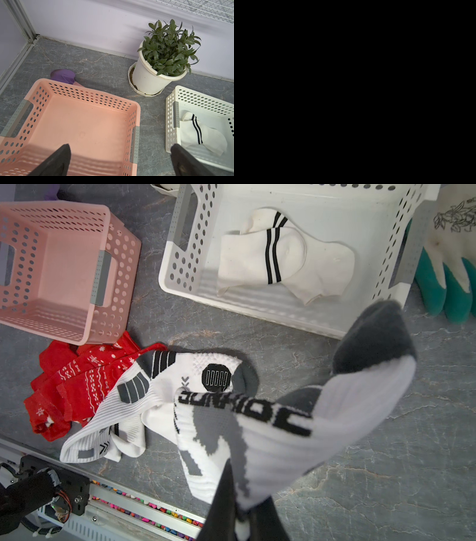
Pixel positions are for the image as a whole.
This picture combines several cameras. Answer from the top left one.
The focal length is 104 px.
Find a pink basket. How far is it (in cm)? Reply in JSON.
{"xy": [88, 92], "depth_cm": 30.8}
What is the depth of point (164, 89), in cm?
46.0
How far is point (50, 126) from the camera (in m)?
0.31
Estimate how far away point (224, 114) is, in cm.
42.3
